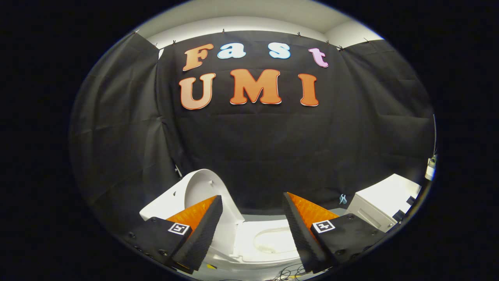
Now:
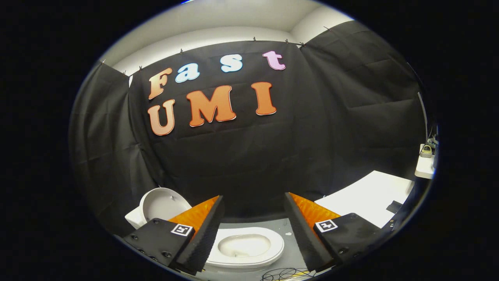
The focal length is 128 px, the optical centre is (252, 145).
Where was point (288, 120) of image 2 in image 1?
[327, 115]
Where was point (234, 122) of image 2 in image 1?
[278, 107]
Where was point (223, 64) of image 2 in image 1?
[271, 50]
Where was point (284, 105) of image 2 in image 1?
[325, 100]
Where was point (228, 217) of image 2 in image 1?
[246, 207]
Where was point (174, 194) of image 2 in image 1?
[214, 179]
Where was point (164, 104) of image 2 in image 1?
[202, 77]
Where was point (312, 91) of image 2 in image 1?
[349, 93]
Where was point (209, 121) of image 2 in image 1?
[253, 101]
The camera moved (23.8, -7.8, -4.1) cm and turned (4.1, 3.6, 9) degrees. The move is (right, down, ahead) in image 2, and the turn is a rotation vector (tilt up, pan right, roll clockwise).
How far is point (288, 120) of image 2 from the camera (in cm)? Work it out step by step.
Same point in image 1: (327, 115)
Lens distortion: too large to triangulate
Estimated depth ~ 107.4 cm
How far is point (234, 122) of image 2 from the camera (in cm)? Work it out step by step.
Same point in image 1: (278, 107)
Lens distortion: too large to triangulate
Estimated depth ~ 100.8 cm
